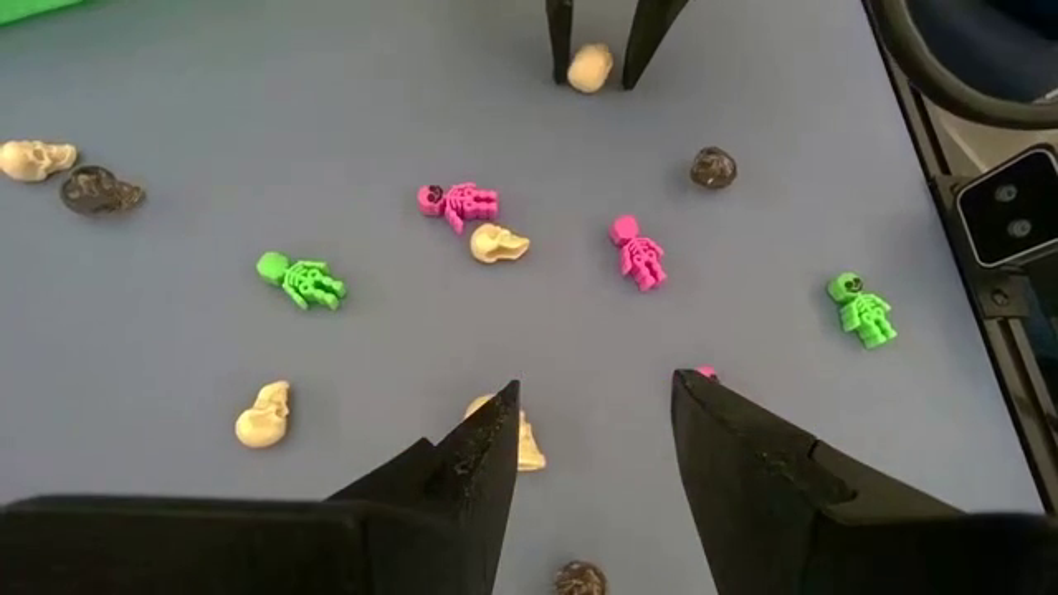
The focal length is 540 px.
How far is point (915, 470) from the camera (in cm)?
22.2
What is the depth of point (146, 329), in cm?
20.5
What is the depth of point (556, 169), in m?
0.255
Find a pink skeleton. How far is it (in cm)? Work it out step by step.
Location: (468, 204)
Edge pixels: (421, 211), (496, 205)
Size in pixels = sqrt((496 - 421)^2 + (211 - 205)^2) = 75 px
Real size: about 3.2 cm
Distance from the camera = focal length * real size / size in pixels = 540 * 3.2 / 75 = 23.0 cm
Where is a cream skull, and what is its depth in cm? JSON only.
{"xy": [30, 157], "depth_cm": 21.5}
